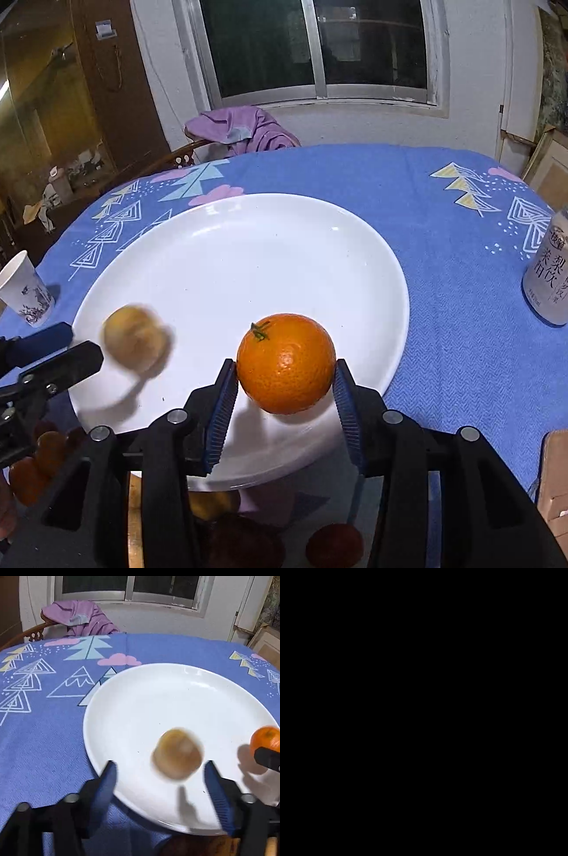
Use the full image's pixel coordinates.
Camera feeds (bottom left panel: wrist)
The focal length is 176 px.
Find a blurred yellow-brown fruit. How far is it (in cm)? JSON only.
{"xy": [177, 754], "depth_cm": 14.1}
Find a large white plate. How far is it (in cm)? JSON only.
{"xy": [162, 704], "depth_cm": 24.7}
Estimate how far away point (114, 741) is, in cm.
18.4
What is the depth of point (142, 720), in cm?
21.9
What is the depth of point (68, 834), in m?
0.05
